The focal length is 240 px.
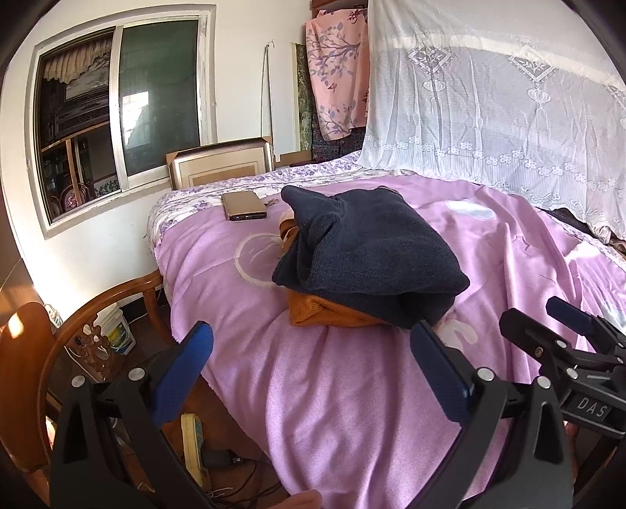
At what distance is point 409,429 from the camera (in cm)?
12.7

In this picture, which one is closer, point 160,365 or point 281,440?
point 160,365

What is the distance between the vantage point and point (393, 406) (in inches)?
5.67

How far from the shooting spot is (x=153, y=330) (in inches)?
45.13

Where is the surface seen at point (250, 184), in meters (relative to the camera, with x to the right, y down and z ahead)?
(-0.172, -0.203, 0.644)

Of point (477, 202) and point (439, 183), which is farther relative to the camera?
point (439, 183)

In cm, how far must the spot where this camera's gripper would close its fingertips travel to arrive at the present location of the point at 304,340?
8.5

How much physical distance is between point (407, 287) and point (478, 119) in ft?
2.944

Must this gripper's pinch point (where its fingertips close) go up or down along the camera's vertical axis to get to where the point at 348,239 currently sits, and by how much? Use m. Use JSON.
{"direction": "up", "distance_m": 0.047}

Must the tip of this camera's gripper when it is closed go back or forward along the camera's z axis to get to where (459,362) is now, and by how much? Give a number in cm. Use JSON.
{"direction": "back", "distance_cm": 5.8}

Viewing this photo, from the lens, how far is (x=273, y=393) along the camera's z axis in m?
0.176

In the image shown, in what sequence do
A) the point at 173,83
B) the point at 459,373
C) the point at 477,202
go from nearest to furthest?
1. the point at 459,373
2. the point at 477,202
3. the point at 173,83

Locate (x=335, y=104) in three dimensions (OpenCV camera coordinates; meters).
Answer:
(0.146, -0.920, 1.247)

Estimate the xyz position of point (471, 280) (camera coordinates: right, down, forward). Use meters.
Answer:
(0.219, 0.032, 0.276)

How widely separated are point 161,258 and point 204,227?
0.353 feet

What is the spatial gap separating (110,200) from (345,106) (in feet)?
4.745

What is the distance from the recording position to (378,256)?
0.546ft

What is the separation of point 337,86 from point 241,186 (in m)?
1.057

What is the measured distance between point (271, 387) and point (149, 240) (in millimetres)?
572

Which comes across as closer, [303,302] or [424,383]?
[424,383]

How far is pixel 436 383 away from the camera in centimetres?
7.9

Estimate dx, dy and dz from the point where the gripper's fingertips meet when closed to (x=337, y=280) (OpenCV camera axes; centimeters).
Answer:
(1.7, -1.9, 2.5)

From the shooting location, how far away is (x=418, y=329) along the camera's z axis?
102mm

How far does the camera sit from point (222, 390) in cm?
22.7

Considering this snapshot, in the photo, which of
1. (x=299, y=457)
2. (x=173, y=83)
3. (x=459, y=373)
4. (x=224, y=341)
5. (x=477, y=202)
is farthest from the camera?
(x=173, y=83)

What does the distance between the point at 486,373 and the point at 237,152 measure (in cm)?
147.6

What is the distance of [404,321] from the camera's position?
0.197 meters
